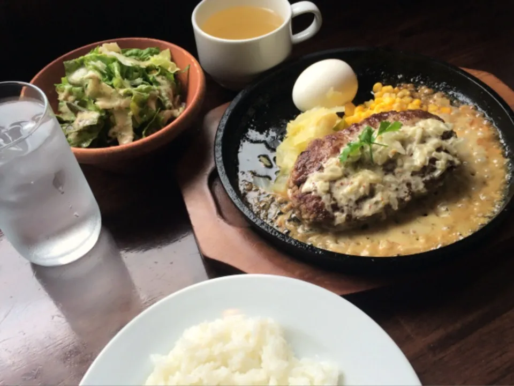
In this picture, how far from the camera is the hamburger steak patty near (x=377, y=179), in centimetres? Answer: Around 57.9 cm
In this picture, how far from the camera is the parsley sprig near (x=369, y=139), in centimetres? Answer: Around 58.0 cm
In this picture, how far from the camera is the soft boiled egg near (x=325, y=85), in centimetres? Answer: Around 66.0 cm
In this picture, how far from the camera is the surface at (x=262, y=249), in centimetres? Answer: Around 57.1 cm
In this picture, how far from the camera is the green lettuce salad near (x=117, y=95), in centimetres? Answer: Around 63.4 cm
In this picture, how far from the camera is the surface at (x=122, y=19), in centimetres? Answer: Around 77.1 cm
